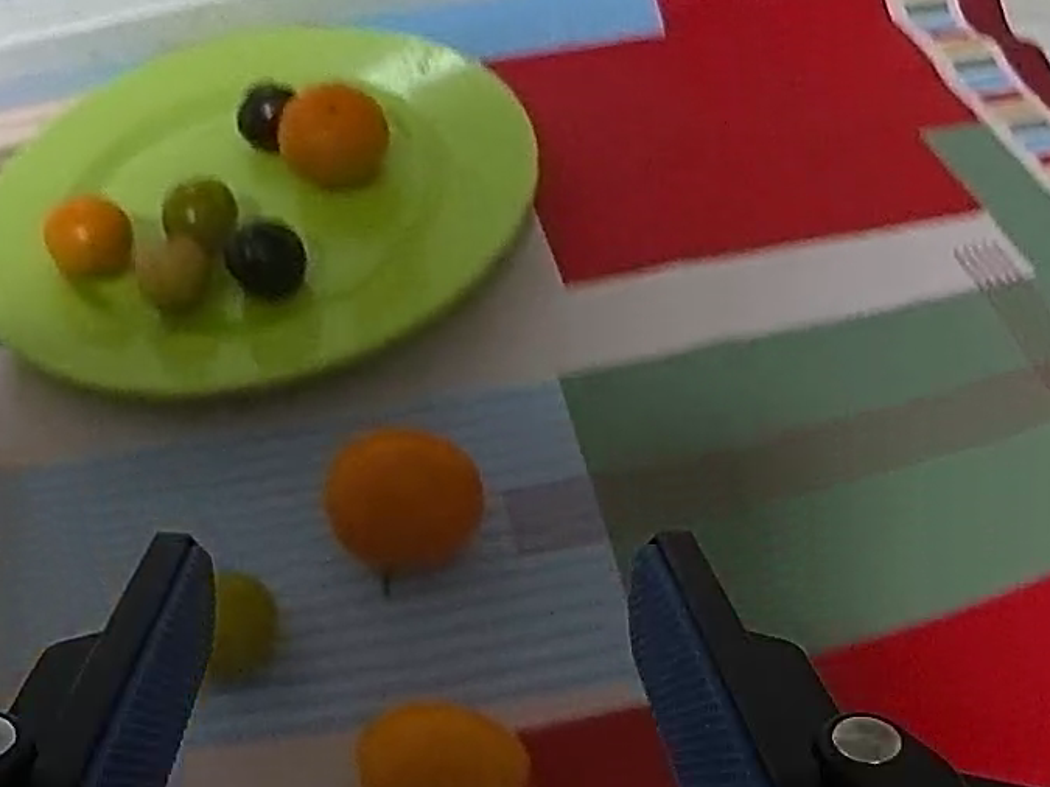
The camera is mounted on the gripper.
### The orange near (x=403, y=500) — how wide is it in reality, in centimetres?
Maybe 4.0 cm.

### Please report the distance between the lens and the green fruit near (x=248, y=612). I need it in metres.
Its depth is about 0.222 m.

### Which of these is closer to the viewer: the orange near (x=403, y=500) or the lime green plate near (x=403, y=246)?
Going with the orange.

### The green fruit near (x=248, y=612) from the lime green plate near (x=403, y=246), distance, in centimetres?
Approximately 14.9 cm.

